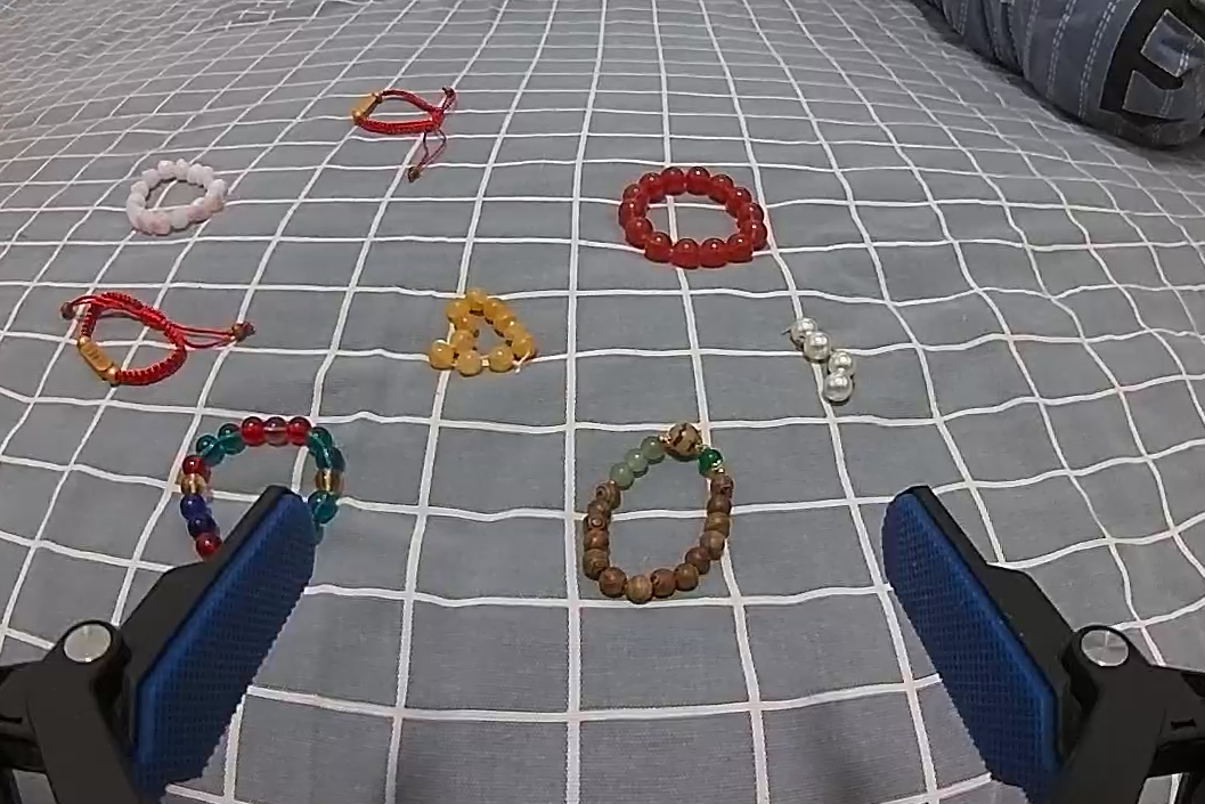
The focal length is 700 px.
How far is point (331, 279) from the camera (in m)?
0.303
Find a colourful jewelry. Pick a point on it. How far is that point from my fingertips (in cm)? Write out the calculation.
Where the fingertips would meet: pixel (612, 495), depth ≈ 12.9 cm
Colourful jewelry: pixel (659, 184), depth ≈ 36.8 cm
Ahead = object depth - fingertip depth = 36.8 - 12.9 = 23.9 cm
Right of the fingertips ≈ 2.7 cm
Down from the fingertips ≈ -9.9 cm
Total distance = sqrt(ahead^2 + right^2 + down^2) = sqrt(23.9^2 + 2.7^2 + (-9.9)^2) = 26.0 cm
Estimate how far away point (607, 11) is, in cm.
64.6
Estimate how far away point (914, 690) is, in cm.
16.8
